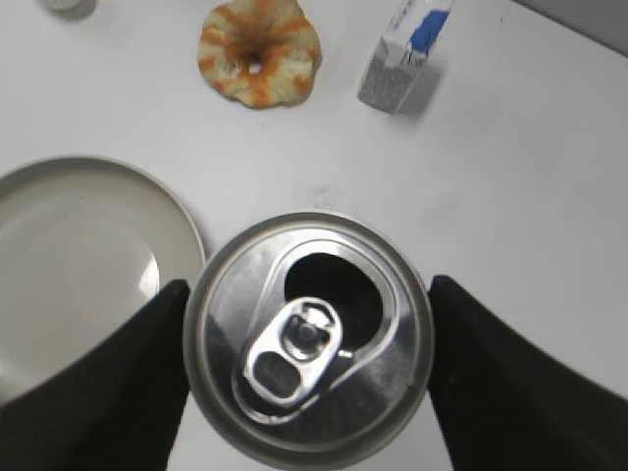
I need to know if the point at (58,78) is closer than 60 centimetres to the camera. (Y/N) Y.
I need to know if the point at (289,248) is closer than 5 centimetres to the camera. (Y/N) N.
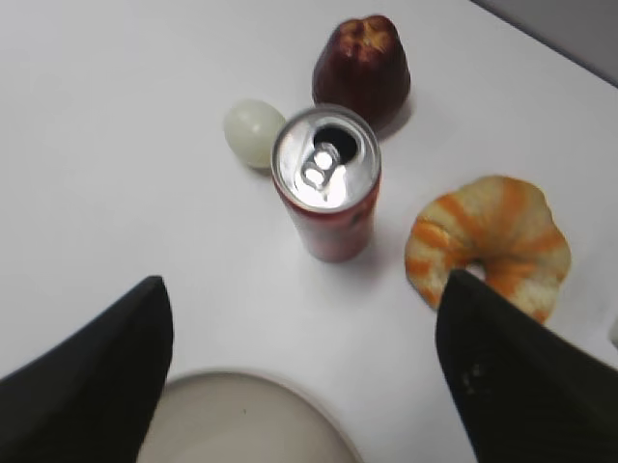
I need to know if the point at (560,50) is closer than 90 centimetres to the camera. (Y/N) Y.
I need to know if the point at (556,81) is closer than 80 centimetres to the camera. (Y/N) Y.
